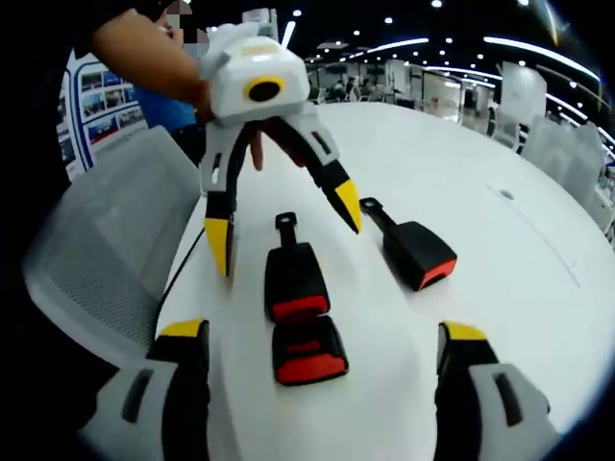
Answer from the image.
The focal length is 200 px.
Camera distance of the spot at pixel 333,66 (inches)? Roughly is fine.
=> Roughly 179 in
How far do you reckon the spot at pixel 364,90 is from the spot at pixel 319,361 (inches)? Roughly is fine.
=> Roughly 240 in
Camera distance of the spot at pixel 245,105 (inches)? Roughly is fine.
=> Roughly 5 in
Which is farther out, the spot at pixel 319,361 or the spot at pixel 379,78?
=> The spot at pixel 379,78
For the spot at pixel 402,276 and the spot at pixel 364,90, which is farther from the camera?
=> The spot at pixel 364,90
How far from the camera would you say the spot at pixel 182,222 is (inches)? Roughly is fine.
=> Roughly 13 in
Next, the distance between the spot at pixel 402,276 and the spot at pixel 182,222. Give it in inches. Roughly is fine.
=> Roughly 15 in
